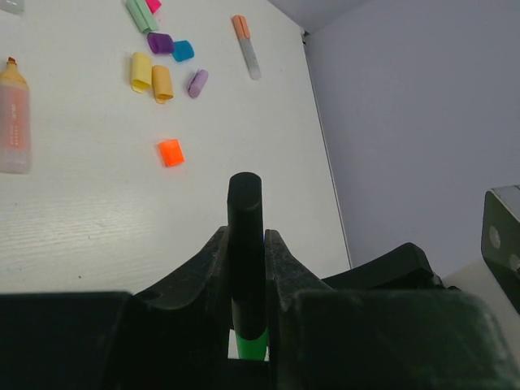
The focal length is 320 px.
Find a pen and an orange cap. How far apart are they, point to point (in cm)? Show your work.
Pen: pixel (239, 20), depth: about 57.3 cm
Orange cap: pixel (171, 150), depth: about 39.1 cm
Difference across the image: about 27.4 cm
Depth difference = 57.3 - 39.1 = 18.2 cm
Straight-line distance = sqrt(difference across the image^2 + depth difference^2) = sqrt(27.4^2 + 18.2^2) = 32.9 cm
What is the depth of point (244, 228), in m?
0.113
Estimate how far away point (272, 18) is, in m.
0.706
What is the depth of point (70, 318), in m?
0.032
